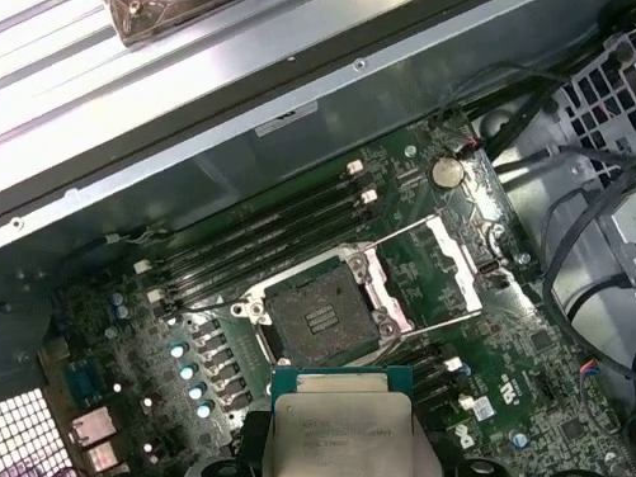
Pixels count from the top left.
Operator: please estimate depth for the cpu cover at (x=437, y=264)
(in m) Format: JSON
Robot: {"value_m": 0.326}
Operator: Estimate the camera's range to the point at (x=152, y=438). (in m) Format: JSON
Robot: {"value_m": 0.319}
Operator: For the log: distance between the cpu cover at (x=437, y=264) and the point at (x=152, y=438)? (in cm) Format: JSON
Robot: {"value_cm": 21.4}
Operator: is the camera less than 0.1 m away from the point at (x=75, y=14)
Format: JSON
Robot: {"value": false}
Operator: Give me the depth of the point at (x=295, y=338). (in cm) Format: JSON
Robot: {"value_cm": 32.0}
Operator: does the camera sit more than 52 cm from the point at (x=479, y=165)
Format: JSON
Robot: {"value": false}
